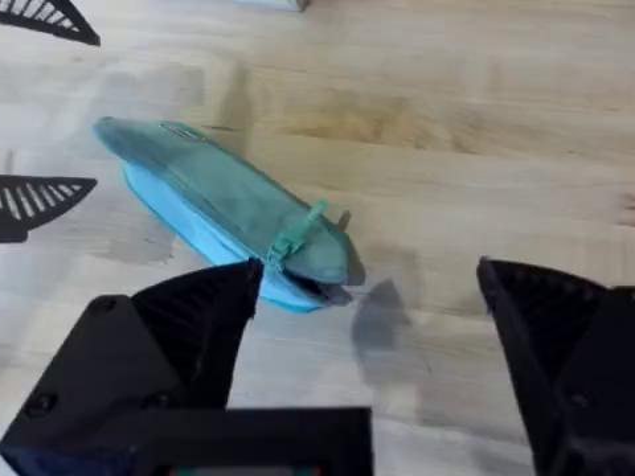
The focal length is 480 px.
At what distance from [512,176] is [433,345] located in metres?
0.156

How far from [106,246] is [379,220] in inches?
10.03

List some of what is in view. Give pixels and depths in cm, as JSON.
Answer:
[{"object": "bag", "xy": [222, 210], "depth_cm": 34.4}]

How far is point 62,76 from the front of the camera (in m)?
0.516

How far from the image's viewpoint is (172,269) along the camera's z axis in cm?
45.1

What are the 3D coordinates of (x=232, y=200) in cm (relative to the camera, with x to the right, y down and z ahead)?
(-6.1, -2.7, 35.7)

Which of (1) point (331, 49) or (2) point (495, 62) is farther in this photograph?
(1) point (331, 49)

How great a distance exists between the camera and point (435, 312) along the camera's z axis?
15.33 inches

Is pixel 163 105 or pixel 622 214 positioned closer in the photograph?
pixel 622 214

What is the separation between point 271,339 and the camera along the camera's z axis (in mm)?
419

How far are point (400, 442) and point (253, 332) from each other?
151 millimetres

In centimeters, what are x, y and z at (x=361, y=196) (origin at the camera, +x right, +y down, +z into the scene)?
(3.9, -3.6, 42.0)

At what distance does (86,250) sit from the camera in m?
0.475

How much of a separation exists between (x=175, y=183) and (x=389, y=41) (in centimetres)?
23.6

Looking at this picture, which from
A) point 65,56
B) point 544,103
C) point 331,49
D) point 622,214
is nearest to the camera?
point 622,214

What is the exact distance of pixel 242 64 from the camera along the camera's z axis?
18.48 inches

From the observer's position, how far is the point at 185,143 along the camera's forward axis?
40.0 centimetres

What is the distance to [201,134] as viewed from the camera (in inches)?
17.82
